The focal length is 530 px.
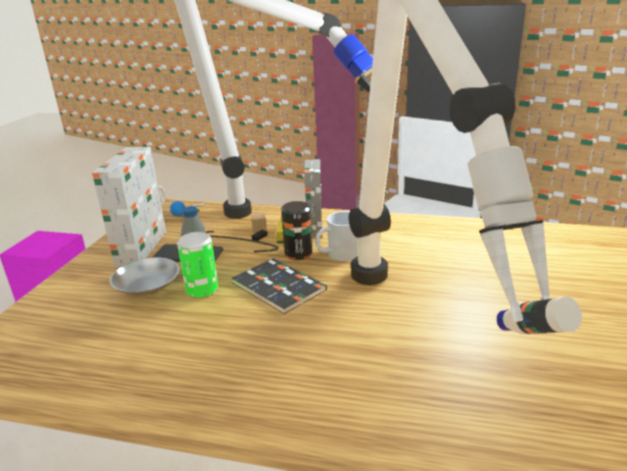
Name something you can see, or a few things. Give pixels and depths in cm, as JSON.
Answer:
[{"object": "bottle", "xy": [543, 317], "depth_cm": 65.7}, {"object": "book", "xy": [279, 285], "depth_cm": 110.2}, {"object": "bowl", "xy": [144, 276], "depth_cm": 117.5}, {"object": "mug", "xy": [339, 237], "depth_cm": 118.0}]

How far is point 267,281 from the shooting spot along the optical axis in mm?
1118

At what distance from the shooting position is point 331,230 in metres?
1.185

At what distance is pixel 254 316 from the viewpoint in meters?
1.027

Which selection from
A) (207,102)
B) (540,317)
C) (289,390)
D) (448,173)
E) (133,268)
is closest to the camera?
(540,317)

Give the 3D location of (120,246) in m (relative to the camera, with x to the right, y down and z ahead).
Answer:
(-0.432, 0.025, 1.205)

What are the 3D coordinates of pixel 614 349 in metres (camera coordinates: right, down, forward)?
(0.509, 0.193, 0.893)

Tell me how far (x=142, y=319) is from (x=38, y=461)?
120.4 cm

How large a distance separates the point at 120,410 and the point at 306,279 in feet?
1.459

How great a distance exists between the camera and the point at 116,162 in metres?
1.184

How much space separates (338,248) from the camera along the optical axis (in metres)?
1.194

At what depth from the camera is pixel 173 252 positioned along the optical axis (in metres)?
1.259

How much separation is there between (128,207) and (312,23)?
67.9 cm

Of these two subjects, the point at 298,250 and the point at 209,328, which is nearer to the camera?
the point at 209,328

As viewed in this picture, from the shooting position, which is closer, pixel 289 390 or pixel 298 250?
pixel 289 390

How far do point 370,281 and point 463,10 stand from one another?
2.026m

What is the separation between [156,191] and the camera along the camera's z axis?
51.82 inches

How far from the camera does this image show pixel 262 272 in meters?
1.152
